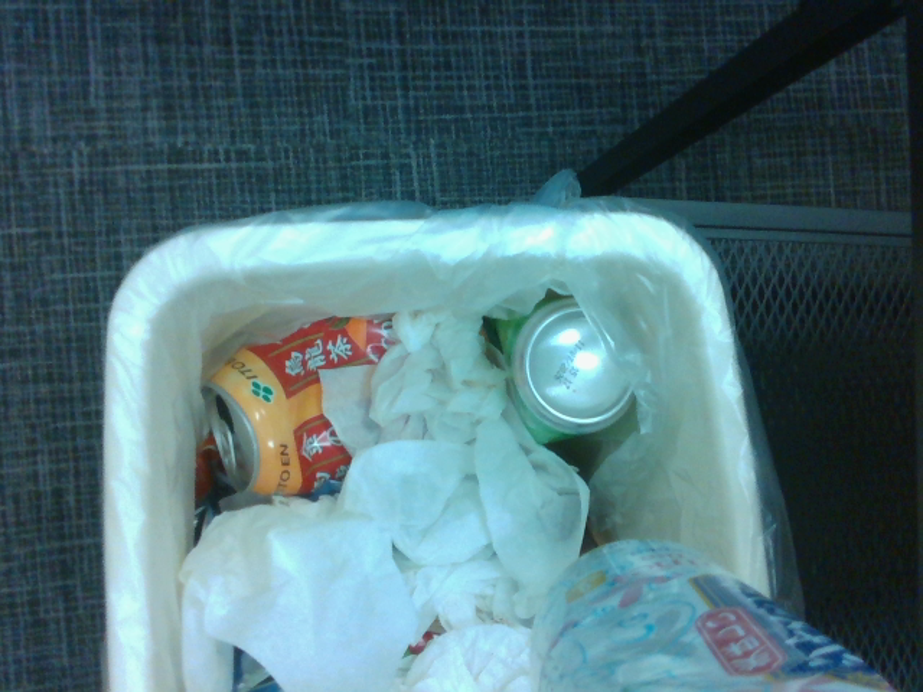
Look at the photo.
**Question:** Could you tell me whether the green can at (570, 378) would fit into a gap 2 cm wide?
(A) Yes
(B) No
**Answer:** B

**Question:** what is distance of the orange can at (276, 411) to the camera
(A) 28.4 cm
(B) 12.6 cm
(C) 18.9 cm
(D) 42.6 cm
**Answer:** D

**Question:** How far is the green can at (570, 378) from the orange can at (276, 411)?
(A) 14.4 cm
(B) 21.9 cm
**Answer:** A

